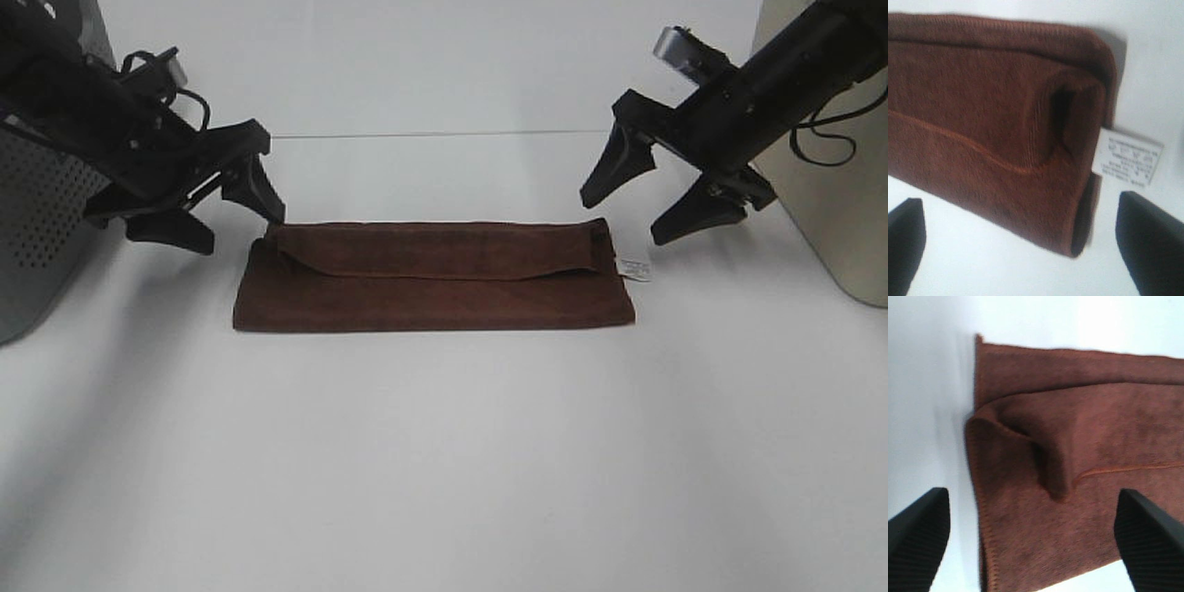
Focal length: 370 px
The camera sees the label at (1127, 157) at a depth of 19.2 centimeters.
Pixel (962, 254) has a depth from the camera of 27.7 centimeters.
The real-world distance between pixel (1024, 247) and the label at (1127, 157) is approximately 9.7 centimeters.
